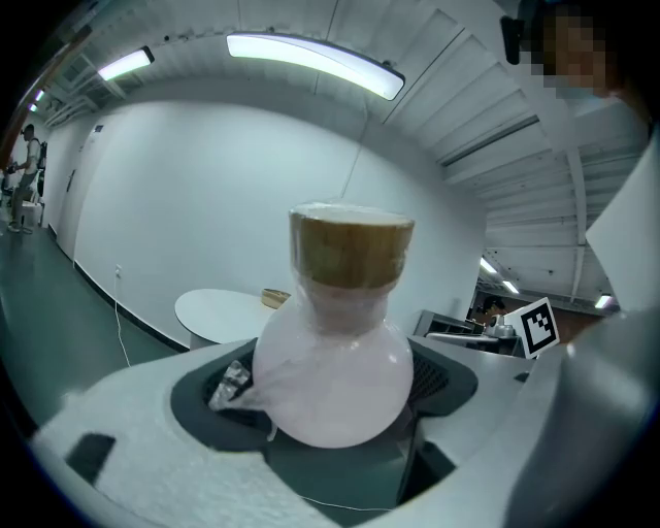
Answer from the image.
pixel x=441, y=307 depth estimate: 147 cm
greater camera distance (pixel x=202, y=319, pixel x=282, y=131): pixel x=282, y=131
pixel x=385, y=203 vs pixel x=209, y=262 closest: pixel x=209, y=262
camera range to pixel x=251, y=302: 88 cm
